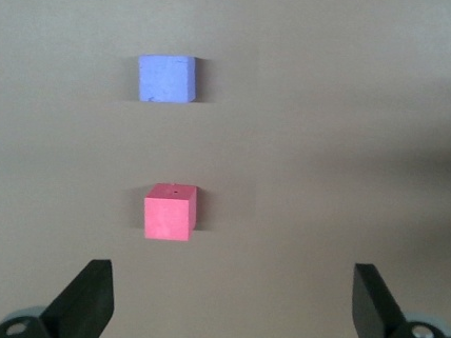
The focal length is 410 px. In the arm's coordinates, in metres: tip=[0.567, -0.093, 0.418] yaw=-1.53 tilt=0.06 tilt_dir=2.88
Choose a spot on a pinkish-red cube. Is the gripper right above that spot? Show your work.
Pinkish-red cube: pixel (170, 212)
Where the gripper would land: (257, 132)
Gap right in the picture ≈ -0.118 m
Gap up in the picture ≈ -0.097 m
Picture right, in the arm's axes = (cos(yaw), sin(yaw)) = (cos(-1.53), sin(-1.53)) = (0.041, -0.999)
Picture up, in the arm's axes = (-sin(yaw), cos(yaw)) = (0.999, 0.041)
Move = gap right · picture right + gap up · picture up = -0.118 · (0.041, -0.999) + (-0.097) · (0.999, 0.041) = (-0.102, 0.114) m
Goal = tip + move = (0.567, -0.093) + (-0.102, 0.114) = (0.465, 0.021) m
Distance to move = √((-0.102)² + 0.114²) = 0.153 m
Lined up (within 0.02 m)? 0.153 ≥ 0.02, so no
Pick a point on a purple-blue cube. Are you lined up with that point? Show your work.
Purple-blue cube: pixel (169, 78)
Where the gripper would land: (257, 132)
Gap right in the picture ≈ -0.107 m
Gap up in the picture ≈ 0.080 m
Picture right, in the arm's axes = (cos(yaw), sin(yaw)) = (cos(-1.53), sin(-1.53)) = (0.041, -0.999)
Picture up, in the arm's axes = (-sin(yaw), cos(yaw)) = (0.999, 0.041)
Move = gap right · picture right + gap up · picture up = -0.107 · (0.041, -0.999) + 0.080 · (0.999, 0.041) = (0.076, 0.110) m
Goal = tip + move = (0.567, -0.093) + (0.076, 0.110) = (0.643, 0.017) m
Distance to move = √(0.076² + 0.110²) = 0.134 m
Lined up (within 0.02 m)? 0.134 ≥ 0.02, so no
